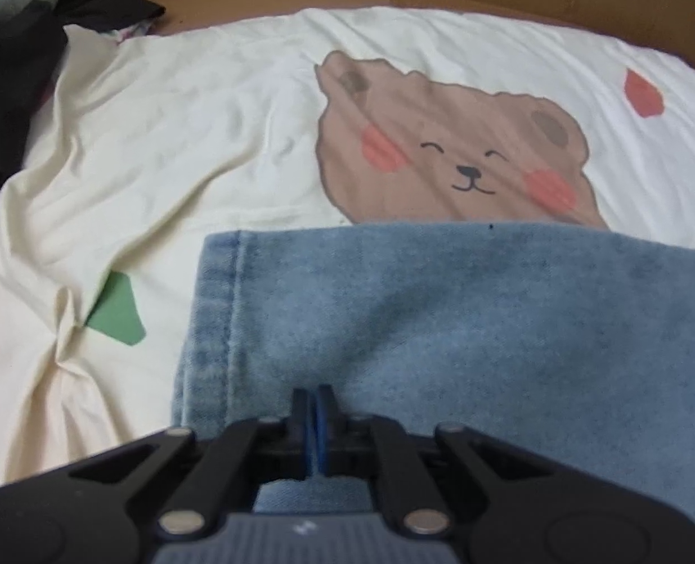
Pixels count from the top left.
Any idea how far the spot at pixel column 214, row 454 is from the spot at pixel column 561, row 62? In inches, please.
16.3 inches
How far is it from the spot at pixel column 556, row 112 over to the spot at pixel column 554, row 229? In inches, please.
6.8 inches
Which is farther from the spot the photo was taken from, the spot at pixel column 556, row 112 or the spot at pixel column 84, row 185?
The spot at pixel column 556, row 112
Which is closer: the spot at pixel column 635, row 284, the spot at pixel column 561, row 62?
The spot at pixel column 635, row 284
